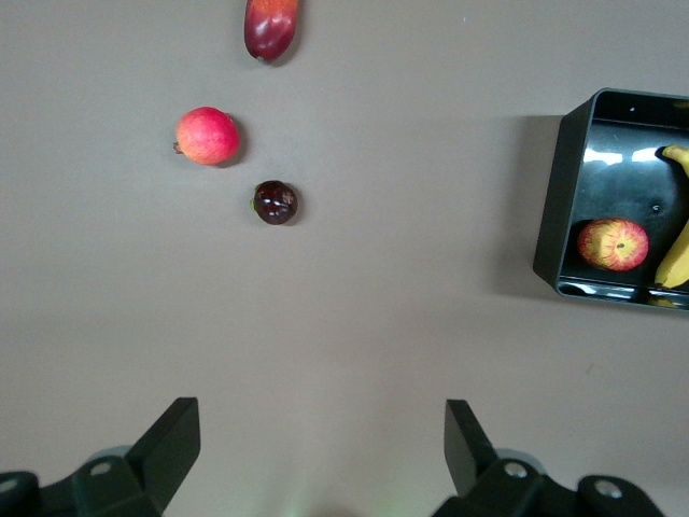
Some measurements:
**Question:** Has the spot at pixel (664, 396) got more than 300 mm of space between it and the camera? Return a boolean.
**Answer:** true

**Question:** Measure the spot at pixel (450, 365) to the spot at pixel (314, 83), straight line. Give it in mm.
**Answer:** 452 mm

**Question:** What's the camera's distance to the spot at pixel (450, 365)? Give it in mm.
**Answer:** 625 mm

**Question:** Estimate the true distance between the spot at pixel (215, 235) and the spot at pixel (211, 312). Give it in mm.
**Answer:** 120 mm

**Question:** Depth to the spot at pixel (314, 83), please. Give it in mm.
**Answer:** 575 mm

